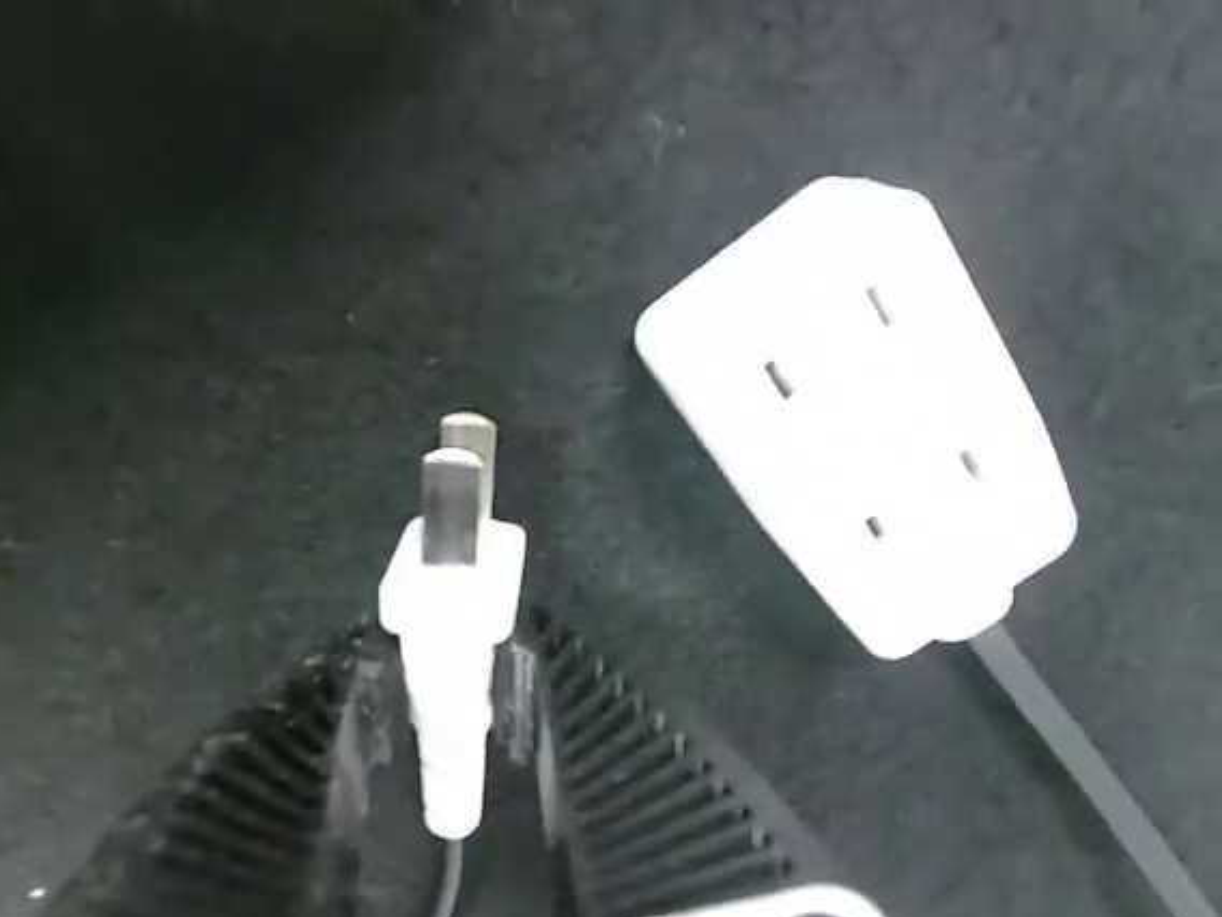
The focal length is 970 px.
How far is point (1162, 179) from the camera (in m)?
0.114
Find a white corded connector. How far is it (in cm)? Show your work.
Position in the image: (450, 586)
Endpoints: (419, 762), (480, 417)
Span in the image = √((480 - 419)² + (762 - 417)²) = 350 px
Real span ≈ 4.4 cm
Depth = focal length · real span / span in the image = 970 · 4.4 / 350 = 12.2 cm
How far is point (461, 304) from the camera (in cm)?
11.2
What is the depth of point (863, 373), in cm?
10.1
